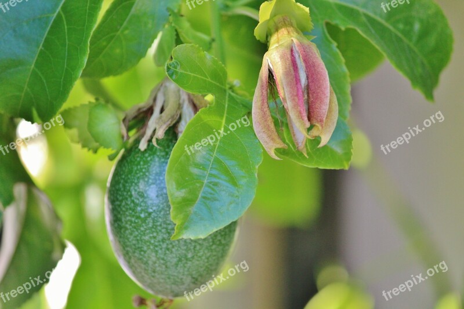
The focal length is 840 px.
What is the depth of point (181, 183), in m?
0.273
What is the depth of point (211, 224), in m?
0.268
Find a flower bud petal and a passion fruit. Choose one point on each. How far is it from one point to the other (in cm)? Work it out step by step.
Flower bud petal: pixel (264, 114), depth ≈ 26.4 cm
Passion fruit: pixel (156, 227), depth ≈ 30.1 cm
Offset in the image plane ≈ 5.4 cm
Depth offset = 30.1 - 26.4 = 3.7 cm
Total distance = √(offset in the image plane² + depth offset²) = √(5.4² + 3.7²) = 6.5 cm
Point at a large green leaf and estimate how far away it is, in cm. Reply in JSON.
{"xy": [213, 162], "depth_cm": 27.8}
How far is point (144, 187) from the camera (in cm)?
30.6
